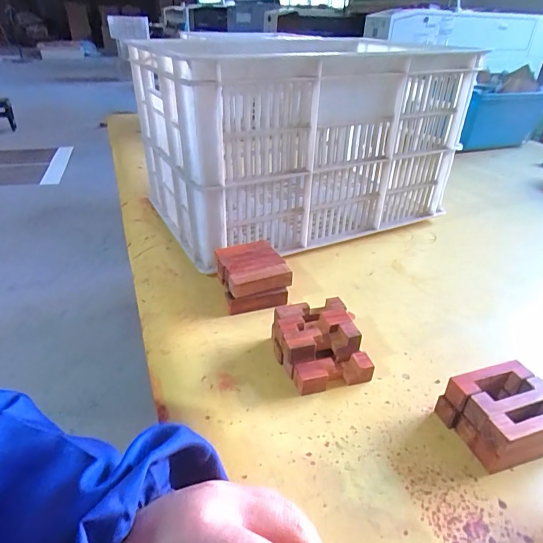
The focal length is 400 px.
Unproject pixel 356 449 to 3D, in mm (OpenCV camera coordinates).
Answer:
(72, 150, 340)

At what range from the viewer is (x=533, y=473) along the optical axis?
328mm

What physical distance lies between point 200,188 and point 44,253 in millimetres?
1777

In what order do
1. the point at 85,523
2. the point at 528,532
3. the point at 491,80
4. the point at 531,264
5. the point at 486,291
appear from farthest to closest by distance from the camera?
the point at 491,80
the point at 531,264
the point at 486,291
the point at 528,532
the point at 85,523

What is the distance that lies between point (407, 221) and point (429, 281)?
15.8 cm

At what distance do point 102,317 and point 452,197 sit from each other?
1.38m

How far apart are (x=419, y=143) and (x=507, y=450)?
50.7 centimetres

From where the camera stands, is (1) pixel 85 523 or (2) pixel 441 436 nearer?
(1) pixel 85 523

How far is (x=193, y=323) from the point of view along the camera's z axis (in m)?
0.47

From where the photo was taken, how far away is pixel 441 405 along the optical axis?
361 millimetres

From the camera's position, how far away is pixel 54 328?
63.13 inches

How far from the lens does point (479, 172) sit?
941 mm

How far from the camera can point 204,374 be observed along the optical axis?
404 mm

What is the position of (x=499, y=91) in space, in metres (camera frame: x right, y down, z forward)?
(0.574, -0.454, 1.016)

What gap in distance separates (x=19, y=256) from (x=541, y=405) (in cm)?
217.0

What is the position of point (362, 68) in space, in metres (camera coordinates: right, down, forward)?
(0.111, -0.249, 0.494)

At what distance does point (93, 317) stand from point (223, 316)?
4.356 feet

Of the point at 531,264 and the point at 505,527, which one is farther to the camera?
the point at 531,264

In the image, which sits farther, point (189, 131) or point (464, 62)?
point (464, 62)

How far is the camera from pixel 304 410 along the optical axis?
37.2cm

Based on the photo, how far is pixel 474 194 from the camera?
0.80 meters

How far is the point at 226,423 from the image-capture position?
1.172ft

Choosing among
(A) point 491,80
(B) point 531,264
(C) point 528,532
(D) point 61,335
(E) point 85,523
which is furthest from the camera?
(D) point 61,335
